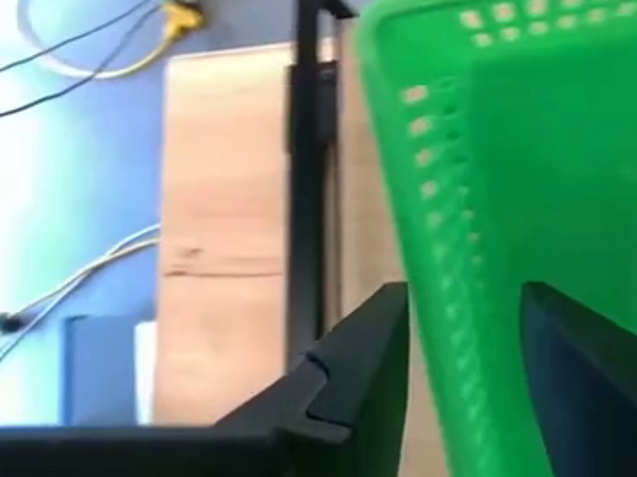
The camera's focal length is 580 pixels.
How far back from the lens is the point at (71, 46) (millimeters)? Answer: around 1717 mm
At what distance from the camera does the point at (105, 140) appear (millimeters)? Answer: around 1633 mm
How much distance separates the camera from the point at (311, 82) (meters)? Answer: around 0.214 m
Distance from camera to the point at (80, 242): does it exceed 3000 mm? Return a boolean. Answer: false
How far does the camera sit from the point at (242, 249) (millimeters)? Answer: around 434 mm
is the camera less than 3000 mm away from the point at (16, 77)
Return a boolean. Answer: true
